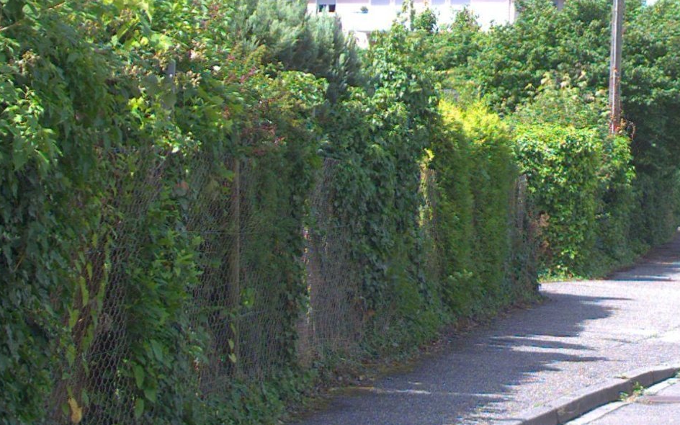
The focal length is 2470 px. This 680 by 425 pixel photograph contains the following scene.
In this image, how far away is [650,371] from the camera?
20.2 meters

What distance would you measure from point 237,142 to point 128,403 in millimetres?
1674

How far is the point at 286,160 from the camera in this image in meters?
14.3

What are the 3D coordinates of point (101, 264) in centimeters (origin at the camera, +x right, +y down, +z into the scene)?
(-105, 23, 1098)

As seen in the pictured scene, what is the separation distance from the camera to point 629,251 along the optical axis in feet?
138

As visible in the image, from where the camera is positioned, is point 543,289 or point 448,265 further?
point 543,289

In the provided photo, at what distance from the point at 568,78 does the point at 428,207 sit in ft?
65.3

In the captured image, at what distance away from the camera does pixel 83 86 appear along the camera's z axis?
9.80 meters

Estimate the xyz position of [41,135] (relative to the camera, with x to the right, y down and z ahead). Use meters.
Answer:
(-1.05, -0.27, 8.72)

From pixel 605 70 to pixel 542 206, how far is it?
15.7m

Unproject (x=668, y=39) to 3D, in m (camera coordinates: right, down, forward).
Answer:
(6.33, -3.29, 47.27)

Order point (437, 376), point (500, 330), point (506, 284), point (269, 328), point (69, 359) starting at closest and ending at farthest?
point (69, 359)
point (269, 328)
point (437, 376)
point (500, 330)
point (506, 284)

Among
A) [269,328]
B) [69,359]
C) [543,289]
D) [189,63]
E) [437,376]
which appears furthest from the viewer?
[543,289]

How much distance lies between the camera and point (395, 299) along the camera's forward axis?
18779 mm

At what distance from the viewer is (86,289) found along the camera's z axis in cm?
1007

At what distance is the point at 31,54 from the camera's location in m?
8.99

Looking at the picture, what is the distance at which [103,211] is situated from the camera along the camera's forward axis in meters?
10.3

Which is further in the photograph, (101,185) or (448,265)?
(448,265)

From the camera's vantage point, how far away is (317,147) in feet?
50.1

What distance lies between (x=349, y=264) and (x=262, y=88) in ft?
10.4

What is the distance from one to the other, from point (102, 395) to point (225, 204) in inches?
78.5

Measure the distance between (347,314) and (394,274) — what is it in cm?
135

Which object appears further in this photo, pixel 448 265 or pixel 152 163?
pixel 448 265
